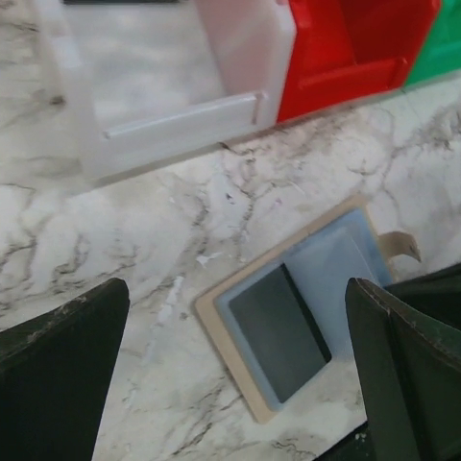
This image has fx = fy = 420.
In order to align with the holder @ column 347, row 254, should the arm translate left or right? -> right
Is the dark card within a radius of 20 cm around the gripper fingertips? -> yes
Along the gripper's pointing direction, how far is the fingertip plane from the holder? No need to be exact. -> about 11 cm
